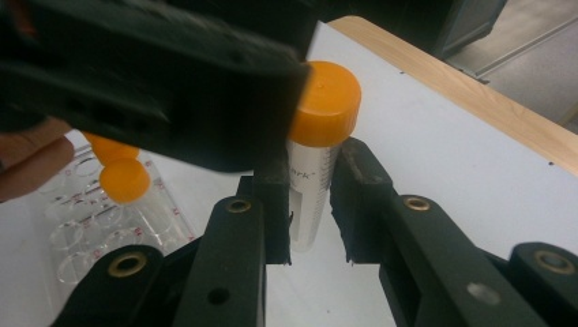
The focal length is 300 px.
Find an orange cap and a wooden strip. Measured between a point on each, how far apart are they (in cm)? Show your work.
Orange cap: at (126, 179), depth ≈ 14.0 cm
Wooden strip: at (502, 112), depth ≈ 39.0 cm
Gap in the image plane ≈ 36.8 cm
Depth gap = 39.0 − 14.0 = 25.0 cm
Distance = √(gap in the image plane² + depth gap²) = √(36.8² + 25.0²) = 44.5 cm
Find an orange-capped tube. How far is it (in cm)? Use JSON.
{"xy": [326, 115], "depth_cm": 6.3}
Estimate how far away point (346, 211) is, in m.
0.083
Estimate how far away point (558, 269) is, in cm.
5.6
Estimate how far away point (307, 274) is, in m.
0.234
